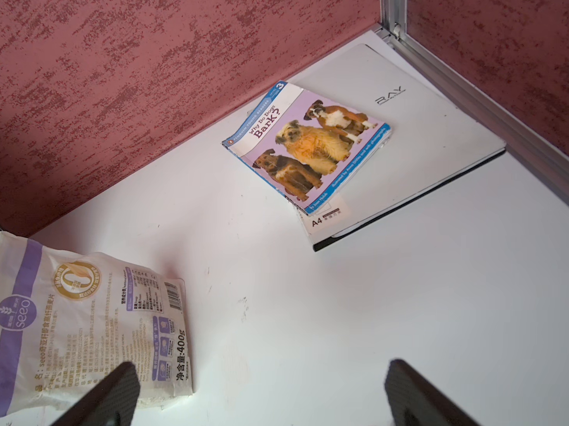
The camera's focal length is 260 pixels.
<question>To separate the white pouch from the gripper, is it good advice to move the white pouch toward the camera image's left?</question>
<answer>Yes.</answer>
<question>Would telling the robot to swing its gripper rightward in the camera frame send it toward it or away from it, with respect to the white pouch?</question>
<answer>Away from it.</answer>
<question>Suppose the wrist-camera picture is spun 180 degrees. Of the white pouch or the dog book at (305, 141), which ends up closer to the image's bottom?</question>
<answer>The dog book.</answer>
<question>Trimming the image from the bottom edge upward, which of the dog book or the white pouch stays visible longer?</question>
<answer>The dog book.</answer>
